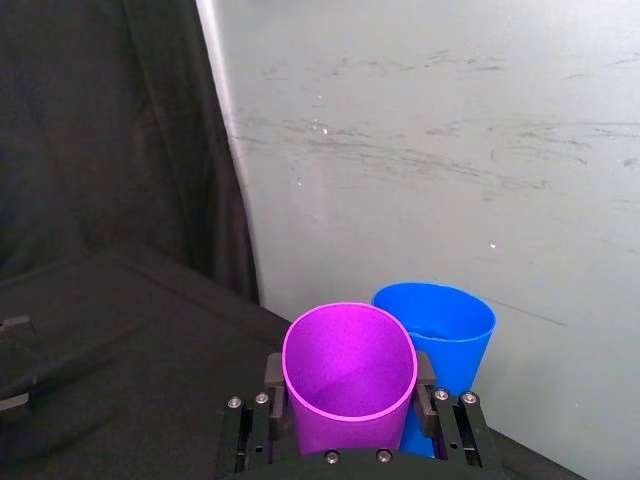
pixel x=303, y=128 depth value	0.745m.
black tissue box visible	No.
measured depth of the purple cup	0.177m.
